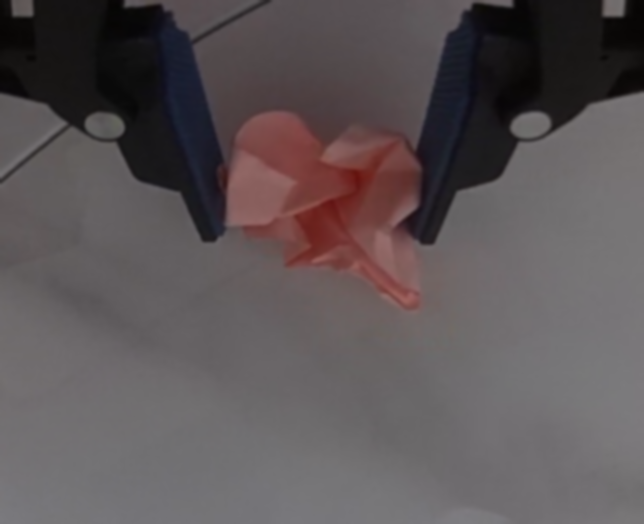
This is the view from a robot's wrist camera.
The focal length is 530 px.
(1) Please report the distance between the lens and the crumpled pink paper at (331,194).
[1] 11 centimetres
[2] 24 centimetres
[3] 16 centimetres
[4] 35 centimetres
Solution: [1]
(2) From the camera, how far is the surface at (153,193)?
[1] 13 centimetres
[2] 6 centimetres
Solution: [1]
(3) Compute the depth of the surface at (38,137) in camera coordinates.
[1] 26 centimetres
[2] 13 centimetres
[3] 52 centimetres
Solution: [2]
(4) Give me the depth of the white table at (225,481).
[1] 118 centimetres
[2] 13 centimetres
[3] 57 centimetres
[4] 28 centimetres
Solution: [2]
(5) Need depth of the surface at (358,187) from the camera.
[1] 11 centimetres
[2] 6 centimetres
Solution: [1]
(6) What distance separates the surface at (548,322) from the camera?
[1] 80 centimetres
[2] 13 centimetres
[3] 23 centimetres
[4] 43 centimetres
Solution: [2]
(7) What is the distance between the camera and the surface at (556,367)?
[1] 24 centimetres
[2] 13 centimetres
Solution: [2]
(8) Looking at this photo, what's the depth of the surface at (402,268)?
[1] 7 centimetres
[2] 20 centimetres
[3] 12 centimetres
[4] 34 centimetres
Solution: [3]
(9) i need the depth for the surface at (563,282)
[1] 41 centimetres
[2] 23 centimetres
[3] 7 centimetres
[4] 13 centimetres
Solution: [4]
